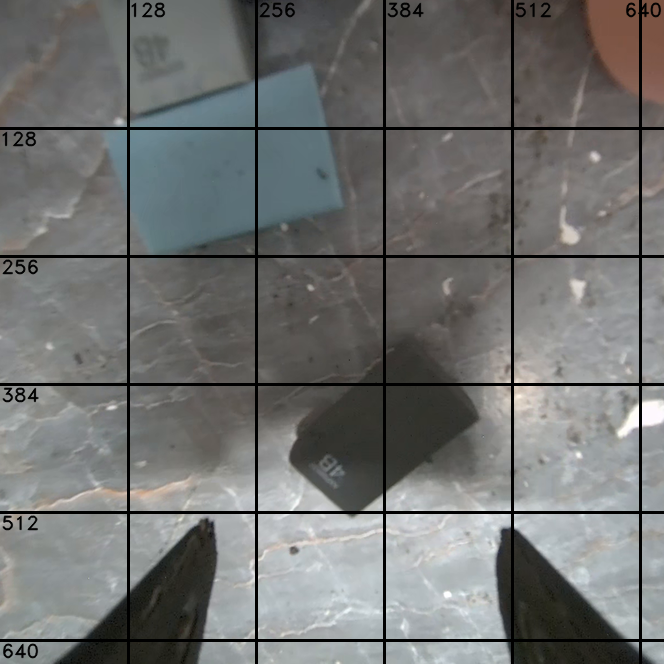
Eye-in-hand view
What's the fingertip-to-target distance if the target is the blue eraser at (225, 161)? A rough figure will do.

Around 4 in, I'd say.

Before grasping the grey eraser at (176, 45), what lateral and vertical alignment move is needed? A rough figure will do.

1 in to the left and 4 in up in the gripper frame.

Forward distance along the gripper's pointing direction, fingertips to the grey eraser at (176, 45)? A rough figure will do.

1 in more.

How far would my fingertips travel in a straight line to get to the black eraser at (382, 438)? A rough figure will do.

It measures 1 in.

